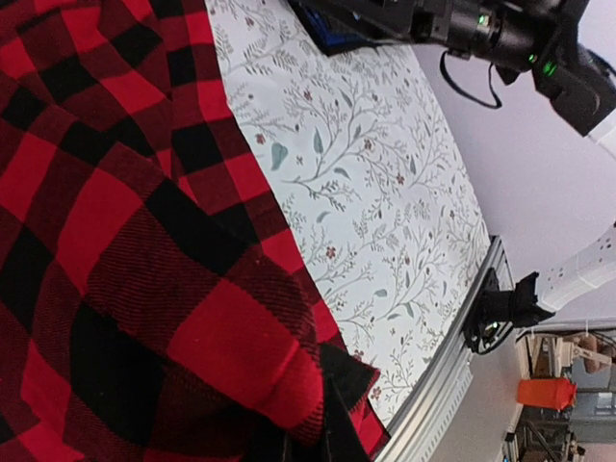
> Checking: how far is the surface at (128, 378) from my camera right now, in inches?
3.3 inches
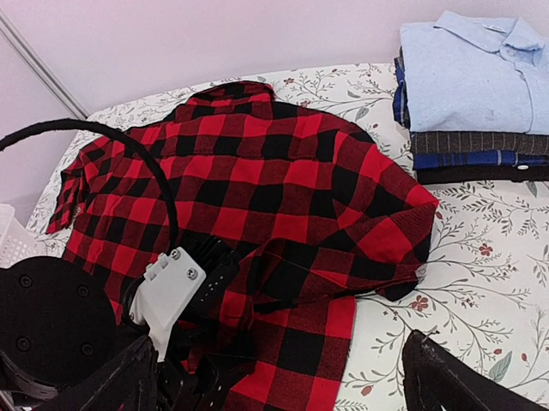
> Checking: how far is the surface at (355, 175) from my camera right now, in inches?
12.4 inches
